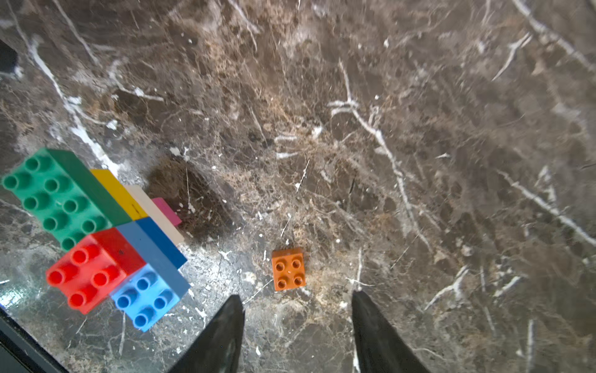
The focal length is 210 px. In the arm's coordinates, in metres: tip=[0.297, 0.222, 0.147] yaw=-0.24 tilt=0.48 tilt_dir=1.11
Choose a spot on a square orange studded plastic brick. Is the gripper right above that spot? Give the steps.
Square orange studded plastic brick: at (286, 259)
Spot straight below the gripper: (283, 237)
Gap right in the image ~ 0.002 m
Gap up in the image ~ -0.017 m
Image right, in the arm's axes = (cos(yaw), sin(yaw)) = (cos(-0.24), sin(-0.24)) = (0.971, -0.238)
Image up, in the arm's axes = (-sin(yaw), cos(yaw)) = (0.238, 0.971)
Move = gap right * image right + gap up * image up = 0.002 * (0.971, -0.238) + (-0.017) * (0.238, 0.971) = (-0.002, -0.017) m
Target = tip + move = (0.297, 0.222) + (-0.002, -0.017) = (0.295, 0.205) m
Distance to move = sqrt((-0.002)**2 + (-0.017)**2) = 0.017 m
Lined up (within 0.02 m)? 0.017 < 0.02, so yes
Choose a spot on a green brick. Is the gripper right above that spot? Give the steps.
Green brick: at (59, 191)
Spot straight below the gripper: (283, 237)
Gap right in the image ~ -0.146 m
Gap up in the image ~ 0.048 m
Image right, in the arm's axes = (cos(yaw), sin(yaw)) = (cos(-0.24), sin(-0.24)) = (0.971, -0.238)
Image up, in the arm's axes = (-sin(yaw), cos(yaw)) = (0.238, 0.971)
Move = gap right * image right + gap up * image up = -0.146 * (0.971, -0.238) + 0.048 * (0.238, 0.971) = (-0.130, 0.081) m
Target = tip + move = (0.297, 0.222) + (-0.130, 0.081) = (0.167, 0.303) m
Distance to move = sqrt((-0.130)**2 + 0.081**2) = 0.153 m
Lined up (within 0.02 m)? 0.153 >= 0.02, so no
